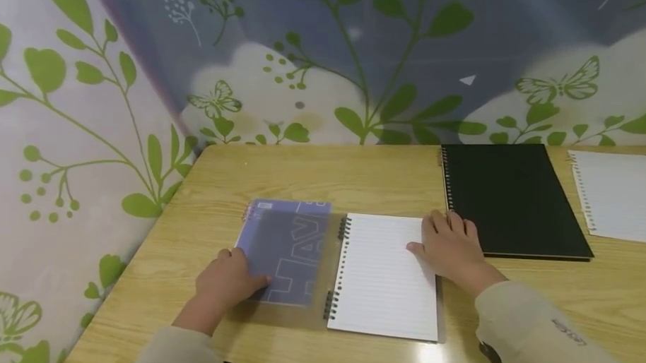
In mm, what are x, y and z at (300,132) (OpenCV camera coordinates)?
(-48, -116, 755)

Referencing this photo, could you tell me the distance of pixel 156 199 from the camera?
0.662 meters

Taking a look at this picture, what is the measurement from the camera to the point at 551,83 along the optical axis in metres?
0.545

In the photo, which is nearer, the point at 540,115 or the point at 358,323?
the point at 358,323

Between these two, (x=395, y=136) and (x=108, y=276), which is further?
(x=395, y=136)

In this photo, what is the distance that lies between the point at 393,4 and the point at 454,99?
0.206m

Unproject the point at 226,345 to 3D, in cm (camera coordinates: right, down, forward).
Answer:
(-13.0, 24.6, 47.9)

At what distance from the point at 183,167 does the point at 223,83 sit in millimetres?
216

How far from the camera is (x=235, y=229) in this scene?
61.8 centimetres

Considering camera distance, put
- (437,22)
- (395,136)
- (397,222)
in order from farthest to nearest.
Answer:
(395,136) → (397,222) → (437,22)

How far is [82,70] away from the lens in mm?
518

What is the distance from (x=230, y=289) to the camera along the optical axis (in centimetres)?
42.8

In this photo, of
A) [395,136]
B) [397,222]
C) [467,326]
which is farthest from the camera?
[395,136]

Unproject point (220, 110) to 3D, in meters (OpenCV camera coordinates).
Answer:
(-0.212, -0.163, 0.740)

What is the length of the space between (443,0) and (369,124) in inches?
10.80

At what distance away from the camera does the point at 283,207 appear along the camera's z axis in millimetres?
637

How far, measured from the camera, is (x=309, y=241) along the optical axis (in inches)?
22.78

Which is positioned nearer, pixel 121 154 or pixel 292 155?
pixel 121 154

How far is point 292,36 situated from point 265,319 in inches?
18.85

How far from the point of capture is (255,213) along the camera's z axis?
24.97 inches

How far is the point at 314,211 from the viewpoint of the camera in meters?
0.620

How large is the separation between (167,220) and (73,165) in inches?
7.75

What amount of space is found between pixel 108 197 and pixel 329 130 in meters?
0.417
